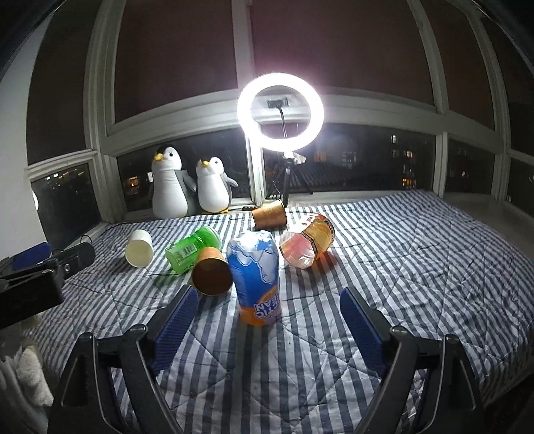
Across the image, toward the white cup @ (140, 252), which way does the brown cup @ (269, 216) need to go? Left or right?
left
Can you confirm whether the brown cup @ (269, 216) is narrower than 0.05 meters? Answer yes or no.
no
